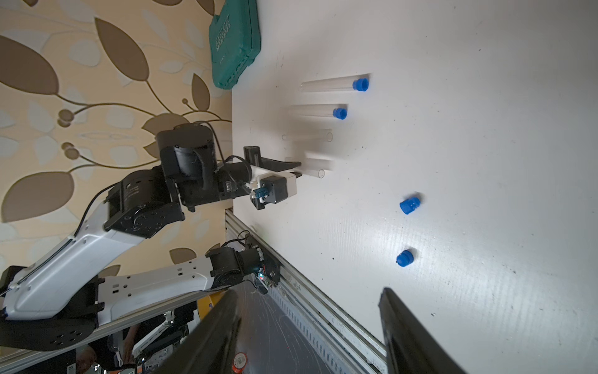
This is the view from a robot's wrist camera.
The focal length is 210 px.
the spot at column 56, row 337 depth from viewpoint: 34 centimeters
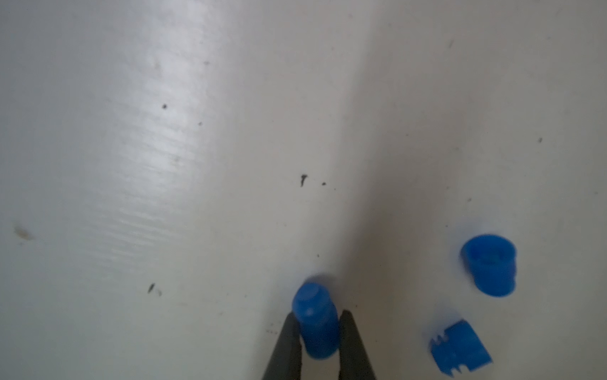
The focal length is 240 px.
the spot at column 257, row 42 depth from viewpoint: 7 centimeters
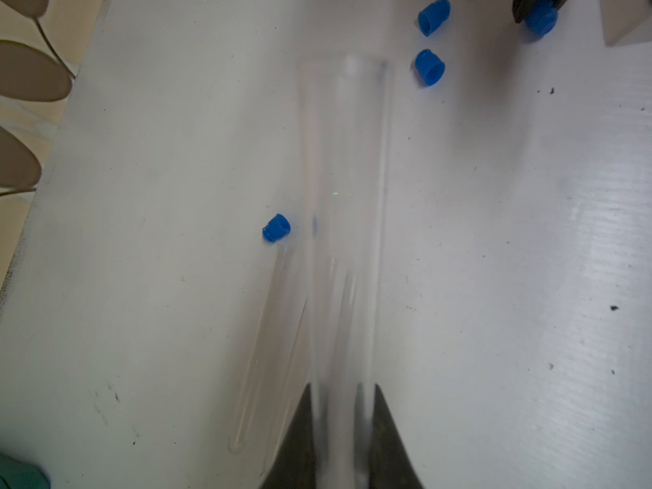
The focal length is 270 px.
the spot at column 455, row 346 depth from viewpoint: 17 centimeters
